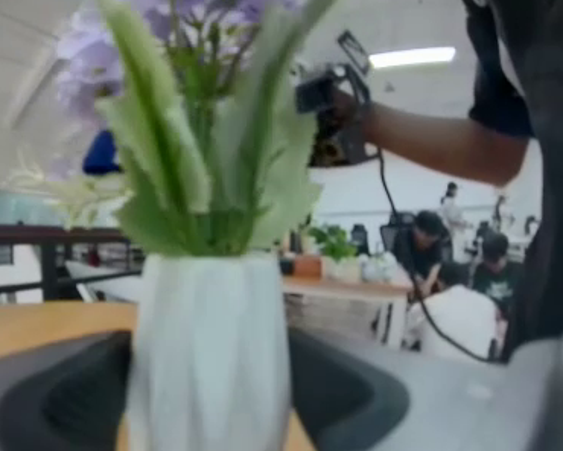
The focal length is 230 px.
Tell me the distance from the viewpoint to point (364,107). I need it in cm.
approx. 23.6 centimetres
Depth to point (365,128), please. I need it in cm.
approx. 30.5 centimetres
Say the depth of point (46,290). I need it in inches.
approx. 21.3 inches
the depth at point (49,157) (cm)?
approx. 396.0 centimetres
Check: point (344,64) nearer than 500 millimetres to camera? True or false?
true
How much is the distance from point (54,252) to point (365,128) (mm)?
approx. 1023 millimetres
